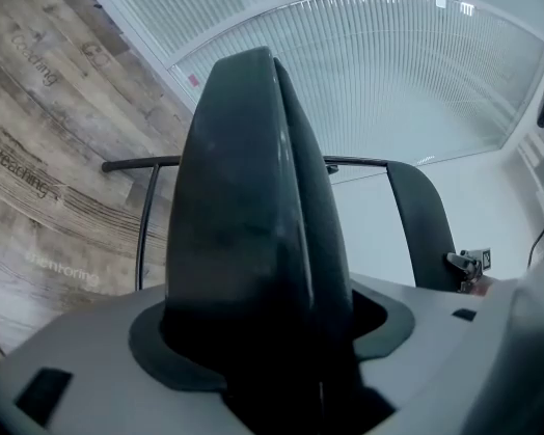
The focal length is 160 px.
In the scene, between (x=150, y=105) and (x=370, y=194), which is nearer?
(x=150, y=105)

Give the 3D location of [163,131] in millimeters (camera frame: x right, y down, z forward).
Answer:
(-399, -301, 453)

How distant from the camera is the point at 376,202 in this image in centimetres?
103.1

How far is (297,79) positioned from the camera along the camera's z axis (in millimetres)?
485

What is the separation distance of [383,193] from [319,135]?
0.700 m

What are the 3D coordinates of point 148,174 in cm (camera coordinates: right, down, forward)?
(-38.3, -12.2, 40.5)

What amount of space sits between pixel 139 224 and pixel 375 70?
1.020 m

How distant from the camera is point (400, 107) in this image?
0.542 meters

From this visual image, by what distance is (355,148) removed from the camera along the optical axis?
2.745ft

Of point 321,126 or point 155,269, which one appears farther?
point 321,126

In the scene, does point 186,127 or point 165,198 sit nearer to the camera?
point 165,198

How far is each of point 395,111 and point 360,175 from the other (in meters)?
0.551

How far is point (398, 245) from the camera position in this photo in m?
0.927

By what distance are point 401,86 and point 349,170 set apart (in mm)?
639

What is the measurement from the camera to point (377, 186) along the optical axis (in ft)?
3.396

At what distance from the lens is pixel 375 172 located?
103.1 cm

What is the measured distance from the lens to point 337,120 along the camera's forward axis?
667 millimetres
